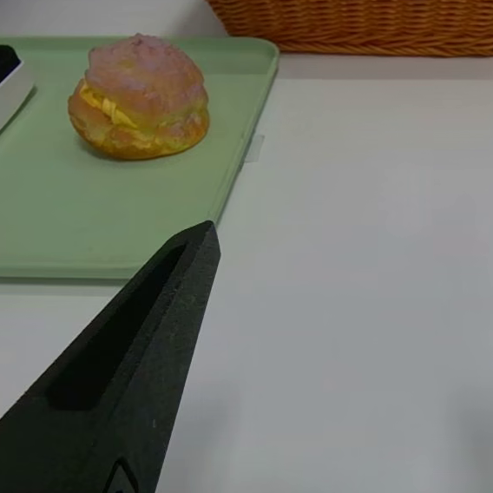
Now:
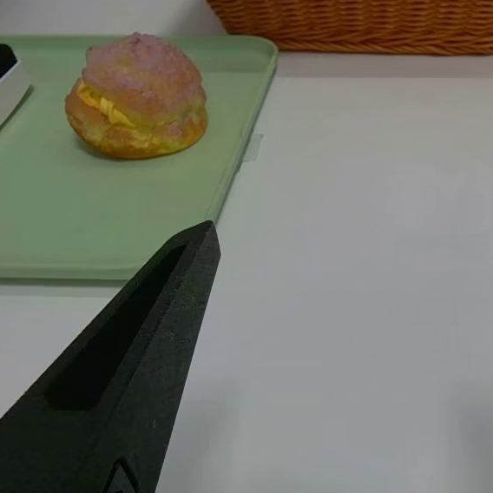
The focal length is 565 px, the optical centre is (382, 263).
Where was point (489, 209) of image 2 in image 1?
[490, 210]
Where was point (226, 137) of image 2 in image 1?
[228, 138]
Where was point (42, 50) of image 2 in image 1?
[45, 52]
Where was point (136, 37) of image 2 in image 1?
[138, 38]
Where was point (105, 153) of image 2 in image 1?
[108, 153]
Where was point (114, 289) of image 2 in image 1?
[115, 288]
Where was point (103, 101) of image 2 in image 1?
[106, 102]
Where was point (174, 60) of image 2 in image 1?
[176, 61]
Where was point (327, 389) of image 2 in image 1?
[329, 388]
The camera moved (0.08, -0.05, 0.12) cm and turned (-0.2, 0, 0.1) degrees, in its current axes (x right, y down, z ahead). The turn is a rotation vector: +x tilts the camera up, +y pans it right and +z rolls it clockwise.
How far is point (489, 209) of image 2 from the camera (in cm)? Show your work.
Same point in image 1: (490, 210)
Lens distortion: small
Corrected for the turn = (490, 210) rotated by (0.2, 0, -0.1) degrees = (490, 208)
Parallax in x = 490 - 489 = 1 px, too small to triangulate
Estimated depth ≈ 30.3 cm
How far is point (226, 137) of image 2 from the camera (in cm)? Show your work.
Same point in image 1: (228, 138)
Lens distortion: small
Corrected for the turn = (228, 138) rotated by (0.2, 0, -0.1) degrees = (228, 136)
Parallax in x = 228 - 226 = 2 px, too small to triangulate
Estimated depth ≈ 35.5 cm
